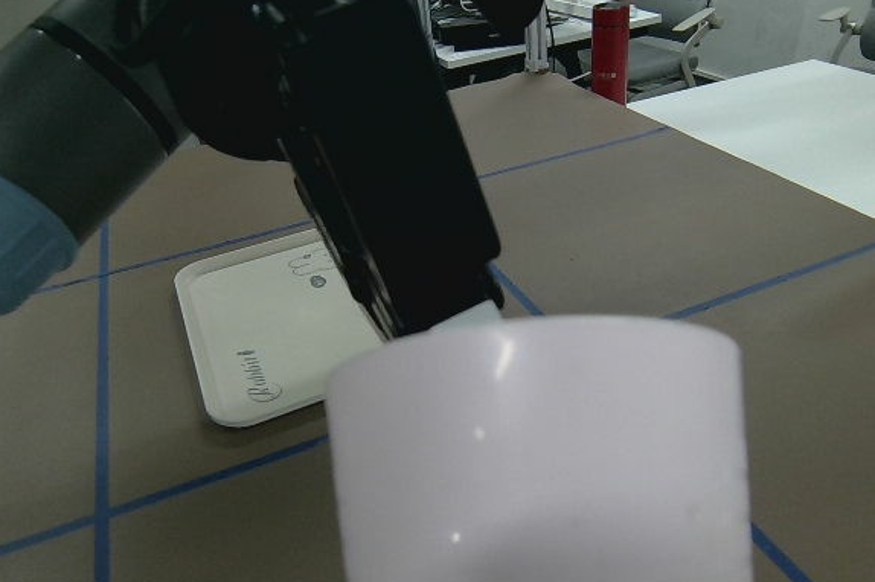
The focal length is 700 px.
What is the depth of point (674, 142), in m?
1.002
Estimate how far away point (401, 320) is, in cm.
22.0
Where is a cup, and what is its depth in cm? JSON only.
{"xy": [604, 581], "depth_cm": 14.1}
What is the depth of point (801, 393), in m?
0.556
